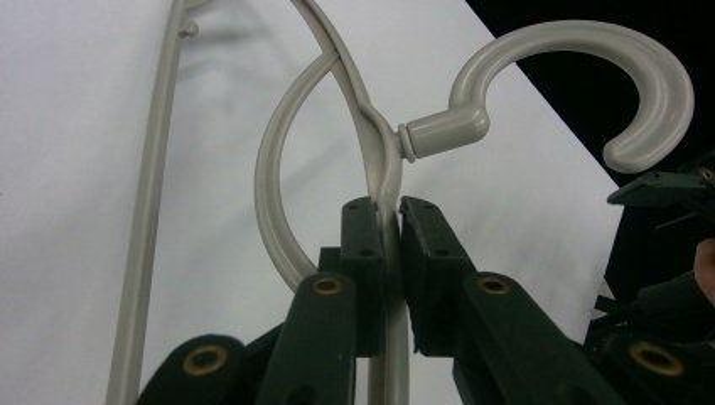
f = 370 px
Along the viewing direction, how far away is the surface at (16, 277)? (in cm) Roughly 14.3 cm.
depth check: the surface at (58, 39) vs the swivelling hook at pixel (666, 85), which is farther The surface at (58, 39).
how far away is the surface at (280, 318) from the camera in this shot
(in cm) Roughly 19.0 cm.
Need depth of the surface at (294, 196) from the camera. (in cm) Roughly 22.2 cm.
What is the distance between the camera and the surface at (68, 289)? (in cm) Roughly 15.0 cm.
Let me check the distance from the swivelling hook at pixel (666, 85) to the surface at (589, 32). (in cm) Roughly 2.4 cm.
